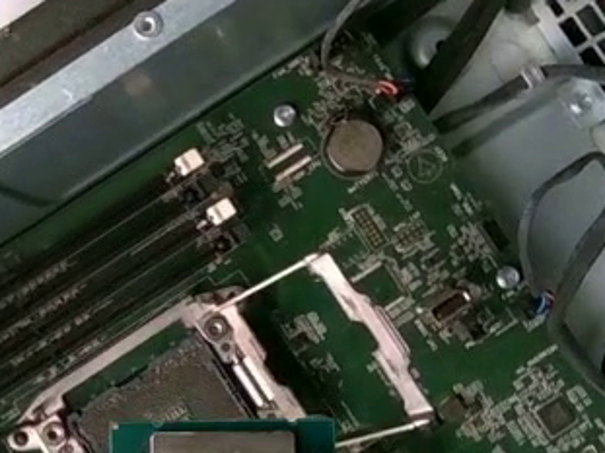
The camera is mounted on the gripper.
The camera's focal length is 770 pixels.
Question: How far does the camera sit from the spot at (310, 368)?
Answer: 28.6 cm

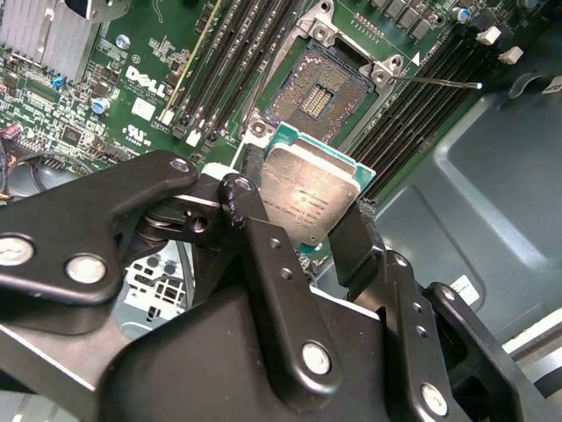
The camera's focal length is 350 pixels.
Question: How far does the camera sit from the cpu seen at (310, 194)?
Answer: 14.3 cm

